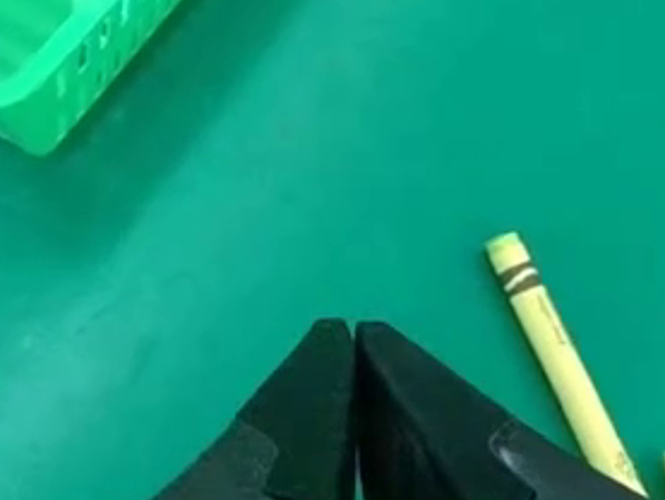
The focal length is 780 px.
Query: Not the pixel distance, the real one: how far is pixel (34, 320) from the green basket at (106, 13)? (Unit: centimeters) Answer in JSON.
Result: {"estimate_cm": 7.7}
Query: Not the pixel distance, the real one: how far is pixel (550, 253) from pixel (572, 78)? (Unit: centimeters) Answer in JSON.
Result: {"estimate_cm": 5.4}
Query: Not the pixel distance, the real one: how far is pixel (514, 409) from pixel (130, 417)? (Unit: centimeters) Answer in JSON.
Result: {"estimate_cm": 9.1}
Query: Not the pixel distance, the real one: how far is pixel (370, 412) from pixel (366, 455)? (Unit: centimeters) Answer in JSON.
Result: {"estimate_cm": 0.6}
Query: distance camera pixel (572, 78)
(Unit: centimeters) Answer in JSON.
Result: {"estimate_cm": 22.5}
Query: How far is the green basket at (106, 13) from me, looking through this camera? (Unit: centimeters) Answer in JSON.
Result: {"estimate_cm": 13.2}
Query: the depth at pixel (130, 417)? (Unit: centimeters) Answer in JSON.
Result: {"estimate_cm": 17.3}
Query: Checking: how far is pixel (34, 320) from my camera right now? (Unit: centimeters) Answer in JSON.
Result: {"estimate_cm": 17.4}
